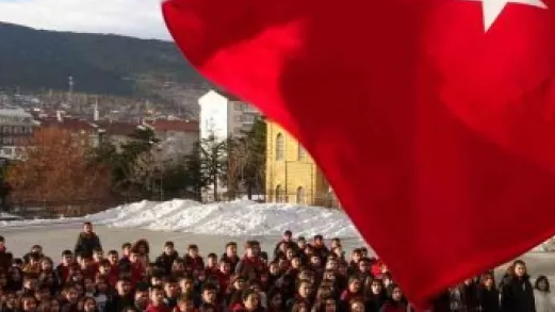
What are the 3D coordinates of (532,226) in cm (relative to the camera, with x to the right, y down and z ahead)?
(113, 31, 352)

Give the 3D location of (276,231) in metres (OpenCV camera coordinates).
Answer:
(-0.04, 3.22, 34.56)

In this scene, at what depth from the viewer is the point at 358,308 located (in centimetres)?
1021

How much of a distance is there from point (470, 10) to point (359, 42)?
1.81ft

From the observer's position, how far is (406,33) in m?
3.88

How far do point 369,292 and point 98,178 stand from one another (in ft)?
156

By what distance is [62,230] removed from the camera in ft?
123

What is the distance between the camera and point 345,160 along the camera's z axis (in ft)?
12.1

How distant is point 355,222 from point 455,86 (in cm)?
81

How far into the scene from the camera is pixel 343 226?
3461cm

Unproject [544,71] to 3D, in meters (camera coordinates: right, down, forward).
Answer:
(1.22, -0.38, 3.66)

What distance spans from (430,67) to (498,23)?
37cm

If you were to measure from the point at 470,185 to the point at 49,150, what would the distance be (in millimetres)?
57101

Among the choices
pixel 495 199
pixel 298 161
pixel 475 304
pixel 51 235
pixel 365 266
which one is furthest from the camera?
pixel 298 161

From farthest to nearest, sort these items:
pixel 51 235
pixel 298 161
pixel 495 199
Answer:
pixel 298 161, pixel 51 235, pixel 495 199

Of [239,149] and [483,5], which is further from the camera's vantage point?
[239,149]

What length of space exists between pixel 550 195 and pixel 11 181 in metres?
55.0

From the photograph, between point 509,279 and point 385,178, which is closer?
point 385,178

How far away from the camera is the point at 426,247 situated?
140 inches

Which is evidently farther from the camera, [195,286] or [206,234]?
[206,234]

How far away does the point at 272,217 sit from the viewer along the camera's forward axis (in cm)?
3624

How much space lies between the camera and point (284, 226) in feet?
115

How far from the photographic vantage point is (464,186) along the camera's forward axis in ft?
11.9
